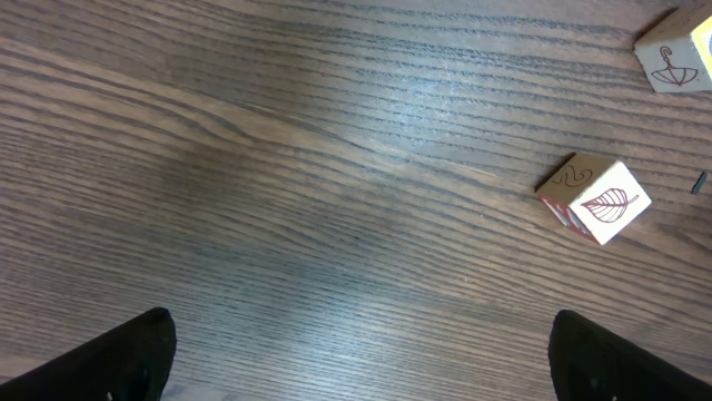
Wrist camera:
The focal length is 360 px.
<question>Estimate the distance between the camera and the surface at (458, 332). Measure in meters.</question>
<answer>0.211</answer>
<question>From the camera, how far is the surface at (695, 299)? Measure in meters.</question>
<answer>0.219</answer>
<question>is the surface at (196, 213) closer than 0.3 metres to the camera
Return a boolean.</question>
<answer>True</answer>
